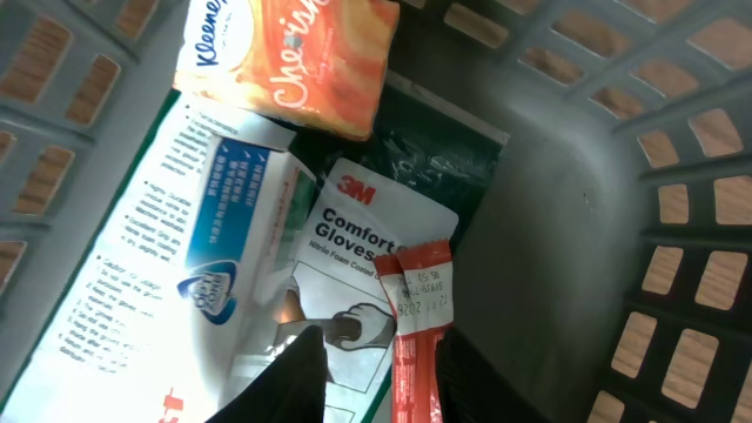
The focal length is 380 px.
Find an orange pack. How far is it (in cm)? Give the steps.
Position in the image: (283, 58)
Edge pixels: (186, 28), (384, 73)
Apparent span = √((384 - 186)² + (73 - 28)²) = 203 px
Physical span ≈ 7.3 cm
Distance = focal length · physical span / apparent span = 380 · 7.3 / 203 = 13.7 cm
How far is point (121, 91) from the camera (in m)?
0.146
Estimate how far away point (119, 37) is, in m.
0.135
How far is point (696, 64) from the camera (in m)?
0.128
